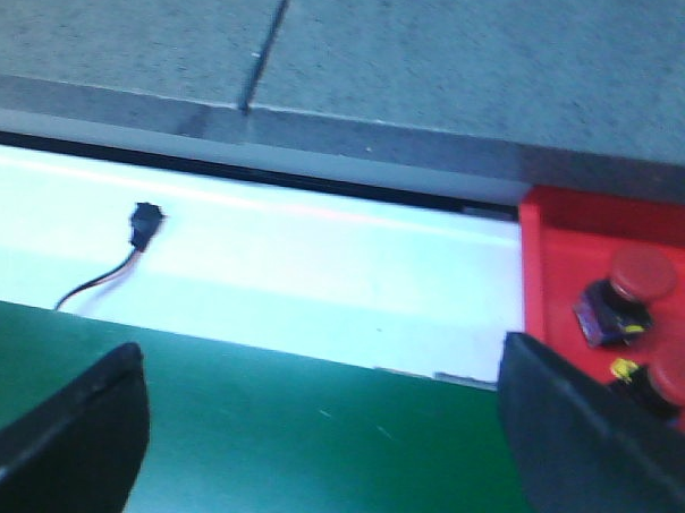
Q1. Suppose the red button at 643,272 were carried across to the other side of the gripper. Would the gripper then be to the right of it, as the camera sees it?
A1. Yes

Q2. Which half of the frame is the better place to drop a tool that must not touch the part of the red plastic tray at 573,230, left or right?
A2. Left

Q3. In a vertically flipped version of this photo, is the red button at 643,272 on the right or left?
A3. Right

